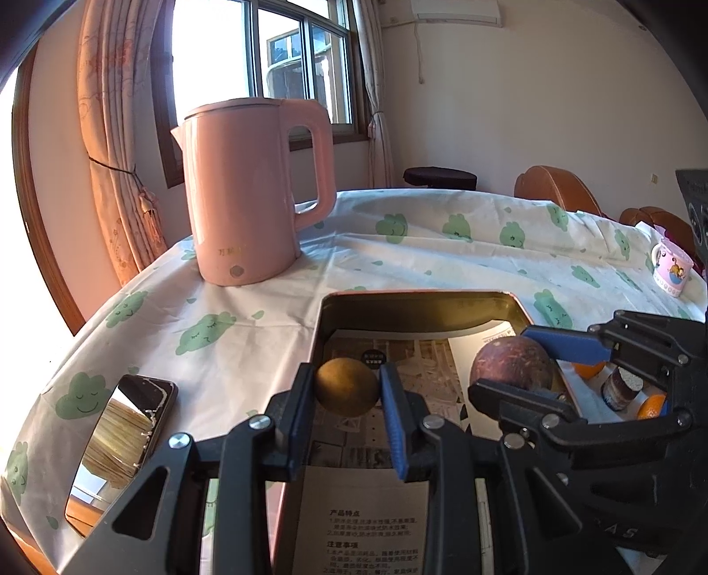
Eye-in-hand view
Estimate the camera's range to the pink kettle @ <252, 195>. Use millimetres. That's 264 millimetres.
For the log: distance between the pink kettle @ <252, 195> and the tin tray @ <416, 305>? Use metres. It comes to 0.205 metres.
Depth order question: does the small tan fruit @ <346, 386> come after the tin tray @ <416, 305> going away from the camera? No.
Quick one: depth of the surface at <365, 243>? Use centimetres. Approximately 34.6 centimetres.
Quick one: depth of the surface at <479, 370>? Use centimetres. I'd say 12.1 centimetres.
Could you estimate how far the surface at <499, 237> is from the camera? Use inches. The camera is 13.7 inches from the surface at <499, 237>.
